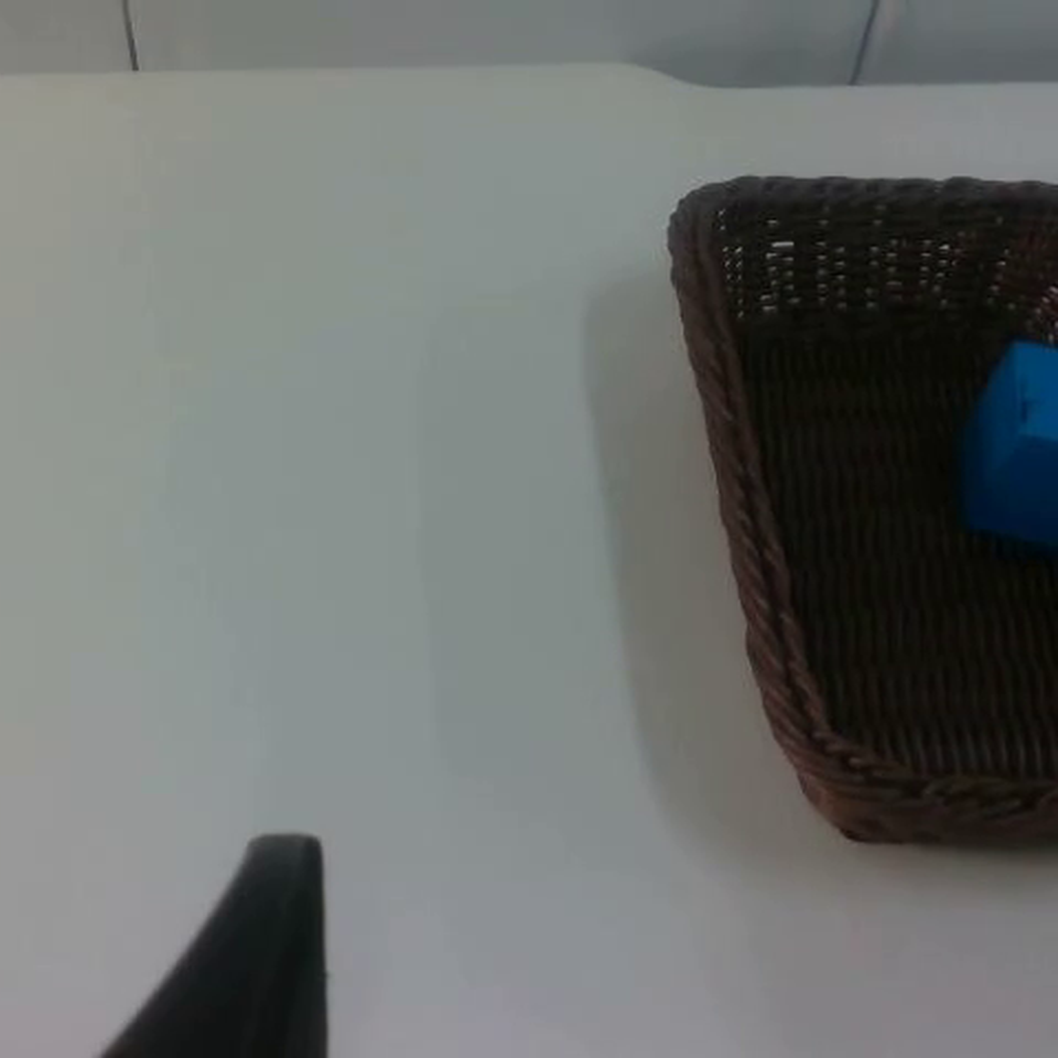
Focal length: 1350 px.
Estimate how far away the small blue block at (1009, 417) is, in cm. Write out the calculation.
Physical span: about 6.9 cm
Edges: (1009, 347), (1009, 536)
Span in pixels = 536 - 347 = 189 px
Distance = focal length * physical span / span in pixels = 1350 * 6.9 / 189 = 49.3 cm
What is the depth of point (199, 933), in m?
0.41
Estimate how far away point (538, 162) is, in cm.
68.9
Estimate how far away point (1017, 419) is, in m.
0.48
